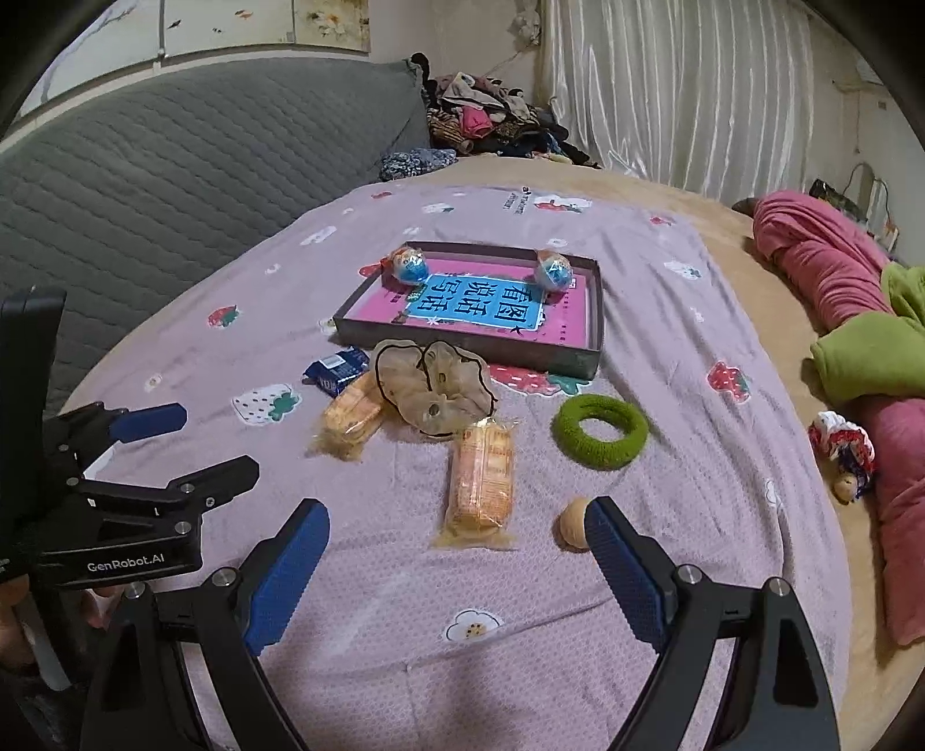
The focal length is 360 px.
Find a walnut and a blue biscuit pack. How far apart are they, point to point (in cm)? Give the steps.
Walnut: pixel (572, 523), depth ≈ 21.6 cm
Blue biscuit pack: pixel (339, 370), depth ≈ 33.4 cm
Offset in the image plane ≈ 22.2 cm
Depth offset = 33.4 − 21.6 = 11.8 cm
Total distance = √(offset in the image plane² + depth offset²) = √(22.2² + 11.8²) = 25.1 cm
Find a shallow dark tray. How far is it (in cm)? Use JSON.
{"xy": [520, 355], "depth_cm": 35.2}
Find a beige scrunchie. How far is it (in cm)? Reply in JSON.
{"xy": [434, 387], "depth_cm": 29.6}
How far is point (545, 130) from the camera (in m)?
1.642
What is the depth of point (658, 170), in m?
1.782
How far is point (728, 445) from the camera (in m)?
0.258
